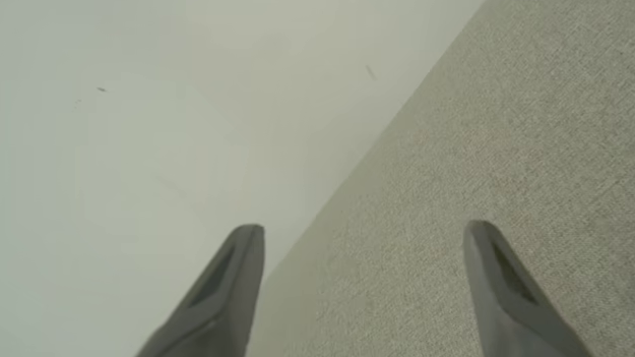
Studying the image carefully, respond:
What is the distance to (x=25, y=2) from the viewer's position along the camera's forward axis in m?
0.596

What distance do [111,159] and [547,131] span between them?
595 millimetres

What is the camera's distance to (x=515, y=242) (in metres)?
0.209

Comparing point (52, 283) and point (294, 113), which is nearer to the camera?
point (294, 113)

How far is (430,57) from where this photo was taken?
1.916 feet

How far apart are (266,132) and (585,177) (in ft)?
1.619

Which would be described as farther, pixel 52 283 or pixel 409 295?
pixel 52 283

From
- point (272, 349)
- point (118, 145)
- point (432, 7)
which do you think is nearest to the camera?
point (272, 349)

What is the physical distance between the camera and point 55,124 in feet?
2.200

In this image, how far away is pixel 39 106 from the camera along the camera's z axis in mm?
659

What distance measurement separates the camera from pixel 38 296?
32.31 inches

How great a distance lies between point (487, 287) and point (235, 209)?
64.0 centimetres

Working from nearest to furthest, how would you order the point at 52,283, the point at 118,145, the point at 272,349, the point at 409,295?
the point at 409,295 < the point at 272,349 < the point at 118,145 < the point at 52,283

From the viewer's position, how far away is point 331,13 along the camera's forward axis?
57.3 centimetres

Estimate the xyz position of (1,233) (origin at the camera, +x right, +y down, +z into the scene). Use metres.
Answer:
(-0.451, 0.081, 0.763)

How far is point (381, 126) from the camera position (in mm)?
631

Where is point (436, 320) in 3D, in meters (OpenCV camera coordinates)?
(0.058, 0.069, 0.231)

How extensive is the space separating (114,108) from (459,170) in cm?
50.2

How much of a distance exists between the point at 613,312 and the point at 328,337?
205 millimetres

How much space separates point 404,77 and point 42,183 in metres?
0.503

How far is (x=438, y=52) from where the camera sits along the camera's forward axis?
22.83 inches

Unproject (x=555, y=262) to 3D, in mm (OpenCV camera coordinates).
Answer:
(94, 33, 184)

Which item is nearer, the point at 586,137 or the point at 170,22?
the point at 586,137
